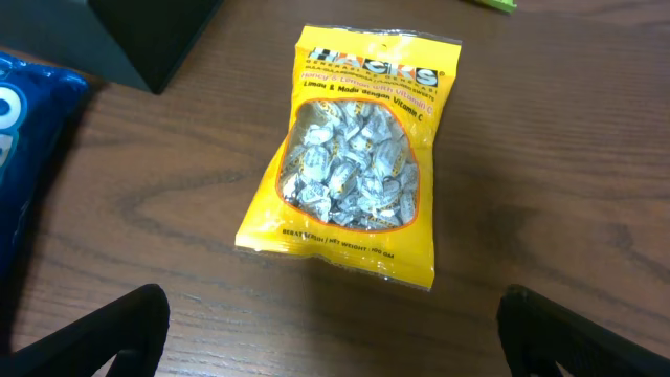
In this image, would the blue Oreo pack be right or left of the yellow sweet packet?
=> left
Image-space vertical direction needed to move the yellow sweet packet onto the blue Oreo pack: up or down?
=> up
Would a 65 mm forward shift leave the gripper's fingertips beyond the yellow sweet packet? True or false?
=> false
